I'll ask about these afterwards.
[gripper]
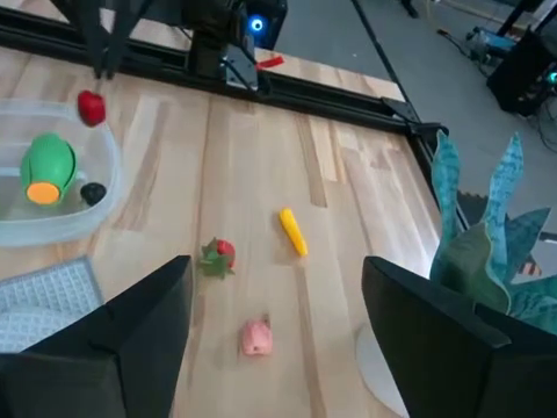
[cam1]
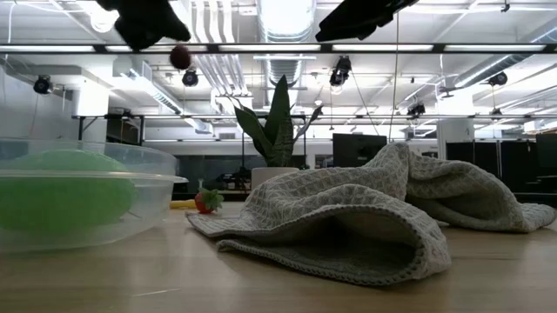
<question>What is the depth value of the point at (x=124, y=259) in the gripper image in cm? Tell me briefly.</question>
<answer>Approximately 35.9 centimetres.</answer>
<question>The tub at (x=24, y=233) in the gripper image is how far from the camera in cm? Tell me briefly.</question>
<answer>About 29.1 centimetres from the camera.</answer>
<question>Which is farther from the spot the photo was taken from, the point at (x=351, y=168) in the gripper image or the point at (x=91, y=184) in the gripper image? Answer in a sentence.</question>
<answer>I'd go with the point at (x=351, y=168) in the gripper image.</answer>
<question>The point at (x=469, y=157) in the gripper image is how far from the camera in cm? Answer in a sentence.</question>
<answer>It's roughly 251.5 centimetres from the lens.</answer>
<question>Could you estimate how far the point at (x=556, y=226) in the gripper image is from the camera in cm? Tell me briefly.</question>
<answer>Maybe 232.0 centimetres.</answer>
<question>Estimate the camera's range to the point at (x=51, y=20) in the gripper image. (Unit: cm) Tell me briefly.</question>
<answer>About 53.7 centimetres.</answer>
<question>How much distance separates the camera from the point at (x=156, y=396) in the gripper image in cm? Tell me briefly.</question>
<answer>Roughly 7.5 centimetres from the viewpoint.</answer>
